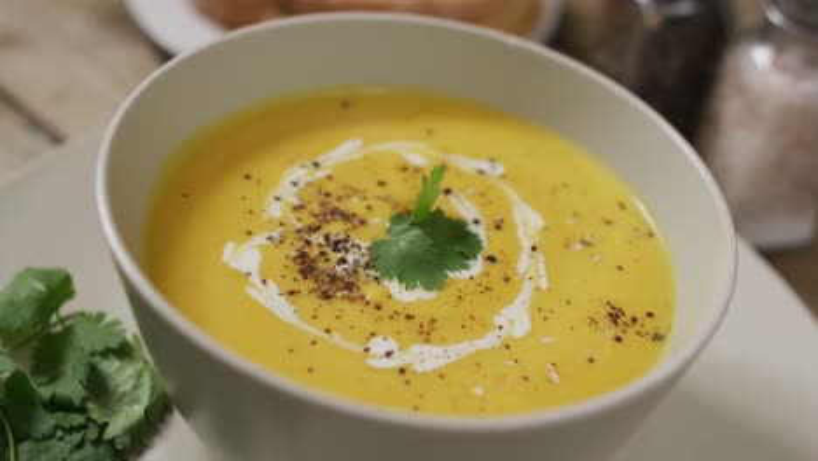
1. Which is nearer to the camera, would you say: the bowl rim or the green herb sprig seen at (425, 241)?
bowl rim
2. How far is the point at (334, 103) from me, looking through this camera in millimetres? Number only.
531
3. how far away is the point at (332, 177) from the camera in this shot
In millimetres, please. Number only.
495
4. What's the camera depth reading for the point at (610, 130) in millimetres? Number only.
502
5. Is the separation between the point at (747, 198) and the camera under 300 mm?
no
